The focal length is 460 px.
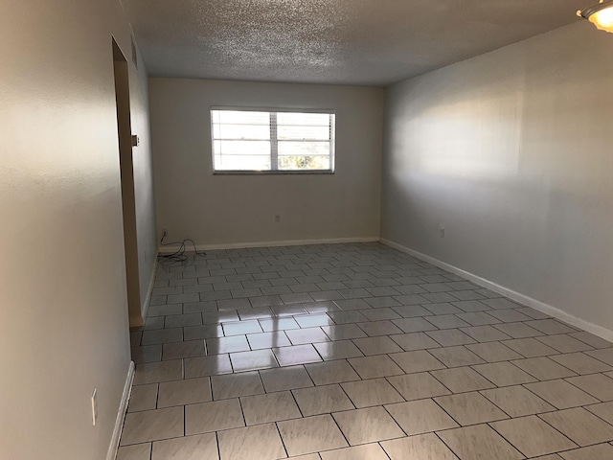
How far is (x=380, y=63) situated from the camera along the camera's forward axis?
4957mm

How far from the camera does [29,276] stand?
3.42 ft

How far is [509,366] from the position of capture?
287 cm

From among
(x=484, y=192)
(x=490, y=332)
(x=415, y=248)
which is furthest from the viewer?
(x=415, y=248)

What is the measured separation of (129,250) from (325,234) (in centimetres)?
383

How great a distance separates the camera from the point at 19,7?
1.02 meters

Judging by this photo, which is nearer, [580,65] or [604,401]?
[604,401]

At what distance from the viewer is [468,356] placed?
119 inches

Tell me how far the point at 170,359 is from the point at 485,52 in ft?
12.8

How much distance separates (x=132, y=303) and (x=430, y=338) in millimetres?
2201

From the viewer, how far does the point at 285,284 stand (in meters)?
4.67

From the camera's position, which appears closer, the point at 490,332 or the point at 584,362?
the point at 584,362

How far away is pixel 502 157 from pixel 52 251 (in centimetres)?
401

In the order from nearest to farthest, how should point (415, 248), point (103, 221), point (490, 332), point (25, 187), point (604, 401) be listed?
point (25, 187)
point (103, 221)
point (604, 401)
point (490, 332)
point (415, 248)

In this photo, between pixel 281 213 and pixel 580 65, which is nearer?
pixel 580 65

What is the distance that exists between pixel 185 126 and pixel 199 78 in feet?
2.11

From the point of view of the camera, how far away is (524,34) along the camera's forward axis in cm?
376

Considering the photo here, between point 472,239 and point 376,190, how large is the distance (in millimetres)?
2408

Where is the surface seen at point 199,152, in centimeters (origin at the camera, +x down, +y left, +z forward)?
(-104, 144, 621)

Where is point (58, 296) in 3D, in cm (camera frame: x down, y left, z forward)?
(19, 69, 129)

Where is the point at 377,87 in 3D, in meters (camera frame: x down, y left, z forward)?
(-2.06, -1.03, 6.69)

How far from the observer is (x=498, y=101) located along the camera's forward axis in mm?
4309

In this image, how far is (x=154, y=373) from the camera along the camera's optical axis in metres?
2.75
